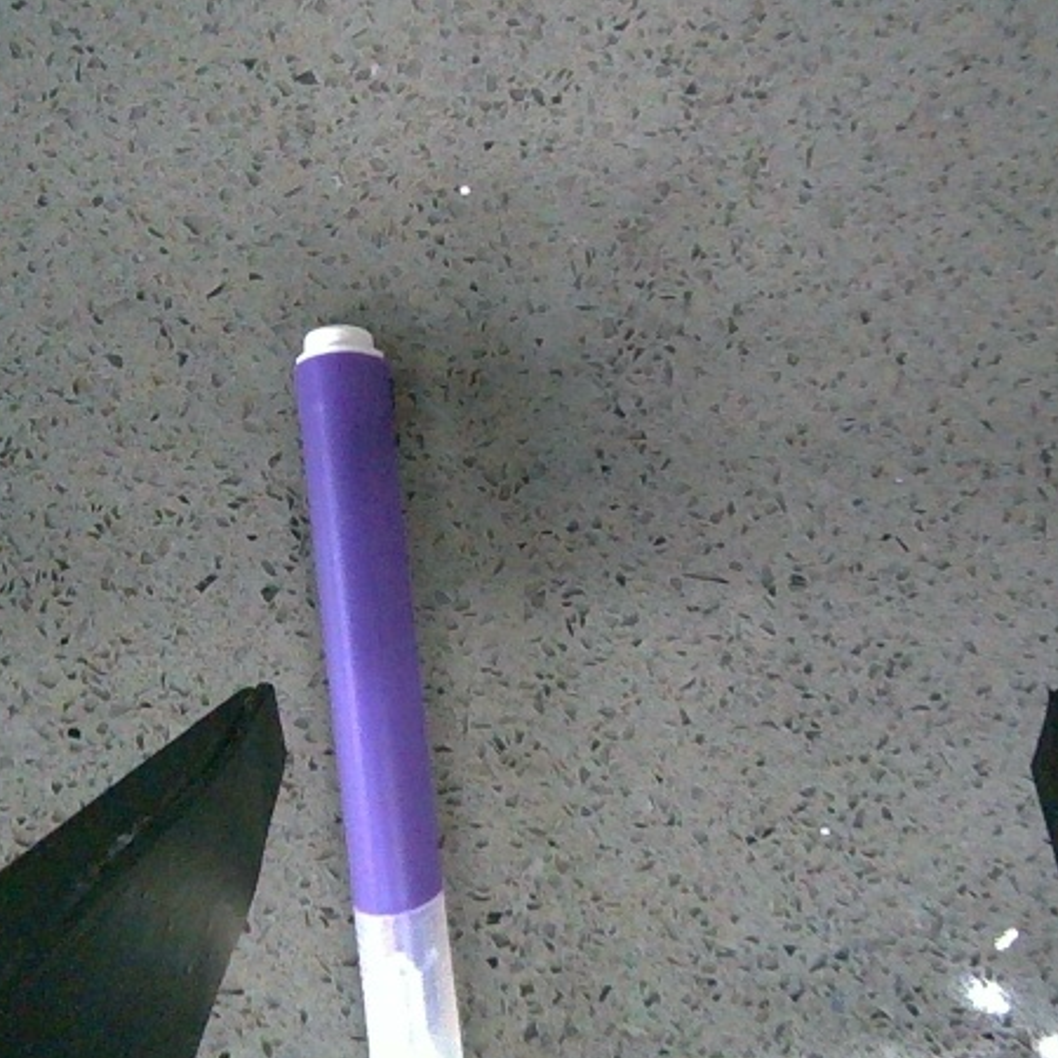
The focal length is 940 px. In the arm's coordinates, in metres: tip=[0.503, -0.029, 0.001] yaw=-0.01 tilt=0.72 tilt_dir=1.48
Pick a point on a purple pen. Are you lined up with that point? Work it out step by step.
Purple pen: pixel (372, 659)
Spot straight below the gripper: (582, 719)
Gap right in the picture ≈ -0.035 m
Gap up in the picture ≈ 0.009 m
Picture right, in the arm's axes = (cos(yaw), sin(yaw)) = (cos(-0.01), sin(-0.01)) = (1.000, -0.010)
Picture up, in the arm's axes = (-sin(yaw), cos(yaw)) = (0.010, 1.000)
Move = gap right × picture right + gap up × picture up = -0.035 × (1.000, -0.010) + 0.009 × (0.010, 1.000) = (-0.035, 0.009) m
New position = tip + move = (0.503, -0.029) + (-0.035, 0.009) = (0.468, -0.020) m
Length of the move = √((-0.035)² + 0.009²) = 0.036 m
Lined up (within 0.02 m)? 0.036 ≥ 0.02, so no
